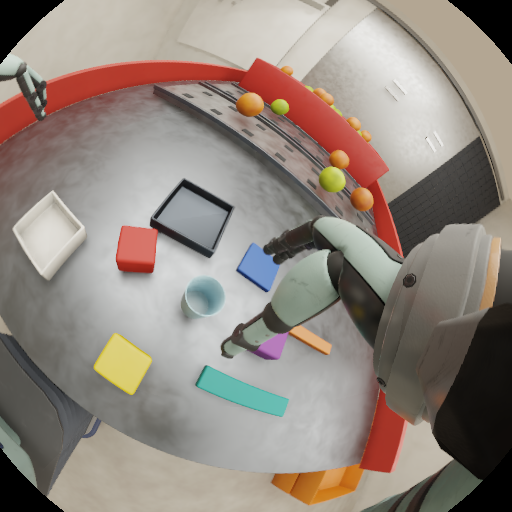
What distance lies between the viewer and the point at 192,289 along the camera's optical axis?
0.33 metres

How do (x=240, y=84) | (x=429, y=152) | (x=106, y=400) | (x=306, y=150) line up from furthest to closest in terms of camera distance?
1. (x=429, y=152)
2. (x=240, y=84)
3. (x=306, y=150)
4. (x=106, y=400)

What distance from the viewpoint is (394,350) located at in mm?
34

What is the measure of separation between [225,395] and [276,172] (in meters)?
0.71

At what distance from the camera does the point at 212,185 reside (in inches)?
19.57

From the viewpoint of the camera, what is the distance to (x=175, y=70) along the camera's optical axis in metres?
0.64

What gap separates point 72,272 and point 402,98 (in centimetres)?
330.3

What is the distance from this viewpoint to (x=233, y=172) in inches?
22.45

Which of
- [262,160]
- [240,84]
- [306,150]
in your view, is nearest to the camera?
[262,160]

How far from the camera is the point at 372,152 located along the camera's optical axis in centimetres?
101.8

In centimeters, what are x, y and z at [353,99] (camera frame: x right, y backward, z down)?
(130.3, -173.6, -209.2)

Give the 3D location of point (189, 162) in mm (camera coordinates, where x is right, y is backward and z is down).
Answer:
(-192, -490, -270)

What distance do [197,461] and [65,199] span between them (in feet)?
1.91

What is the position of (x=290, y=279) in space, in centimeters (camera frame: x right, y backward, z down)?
(1.5, -8.3, 1.0)

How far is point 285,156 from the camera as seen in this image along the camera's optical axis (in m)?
0.76

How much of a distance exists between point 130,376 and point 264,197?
1.880ft

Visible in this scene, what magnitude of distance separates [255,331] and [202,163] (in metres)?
0.55

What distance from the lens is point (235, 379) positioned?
0.30m

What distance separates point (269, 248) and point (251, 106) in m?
0.77

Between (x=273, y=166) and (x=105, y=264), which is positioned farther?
(x=273, y=166)

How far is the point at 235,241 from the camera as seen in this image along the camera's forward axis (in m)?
0.46

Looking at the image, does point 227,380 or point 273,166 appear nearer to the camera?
point 227,380

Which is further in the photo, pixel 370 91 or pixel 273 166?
pixel 370 91
